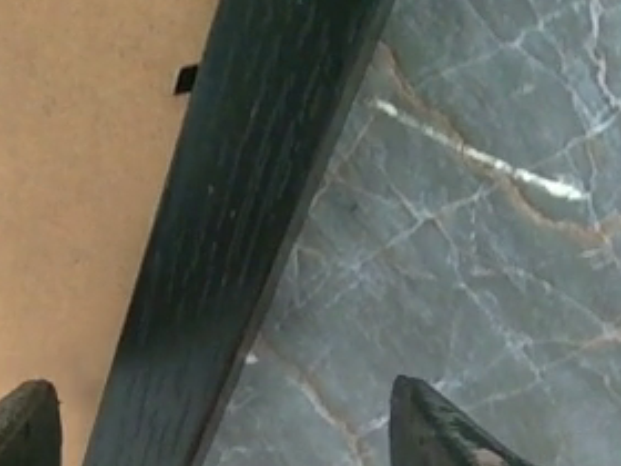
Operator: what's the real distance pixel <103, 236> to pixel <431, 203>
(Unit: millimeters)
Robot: Straight line: 54 mm.
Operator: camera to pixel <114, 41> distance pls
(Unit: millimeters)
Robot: Somewhere near 142 mm.
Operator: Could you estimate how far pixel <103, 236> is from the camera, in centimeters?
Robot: I'd say 15.9 cm.
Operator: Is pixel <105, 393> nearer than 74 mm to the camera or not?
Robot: nope
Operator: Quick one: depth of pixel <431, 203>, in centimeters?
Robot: 15.1 cm.
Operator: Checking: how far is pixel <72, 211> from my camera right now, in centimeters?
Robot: Somewhere near 15.8 cm.
